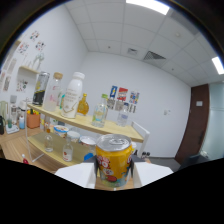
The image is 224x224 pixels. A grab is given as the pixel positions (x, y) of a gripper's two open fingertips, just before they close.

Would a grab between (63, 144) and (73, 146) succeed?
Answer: Yes

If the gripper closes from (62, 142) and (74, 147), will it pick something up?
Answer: Yes

